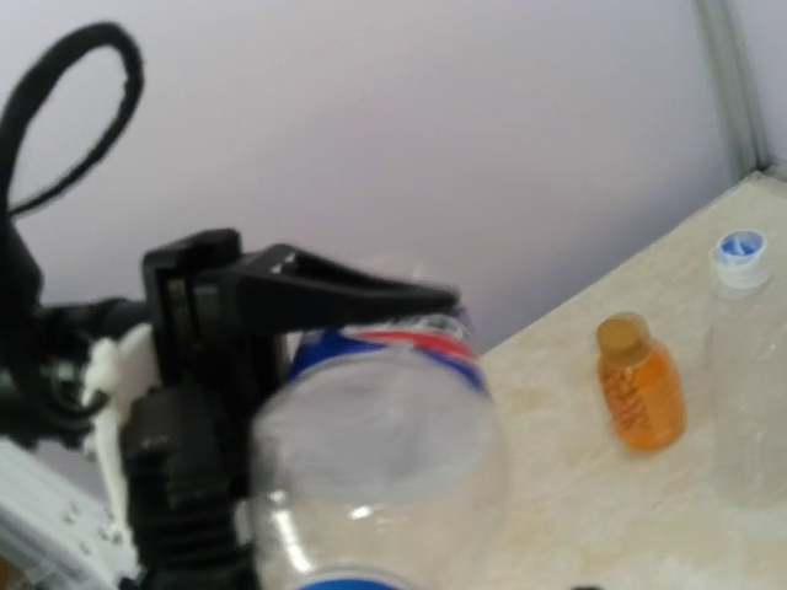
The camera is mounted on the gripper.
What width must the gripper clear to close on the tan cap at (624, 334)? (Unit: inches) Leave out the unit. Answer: 1.5
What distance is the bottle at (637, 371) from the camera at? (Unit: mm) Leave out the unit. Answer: 447
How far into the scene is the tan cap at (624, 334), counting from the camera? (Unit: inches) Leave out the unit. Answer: 17.6
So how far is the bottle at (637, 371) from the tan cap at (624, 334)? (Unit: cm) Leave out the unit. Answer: 3.0
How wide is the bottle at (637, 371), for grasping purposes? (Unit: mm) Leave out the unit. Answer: 59
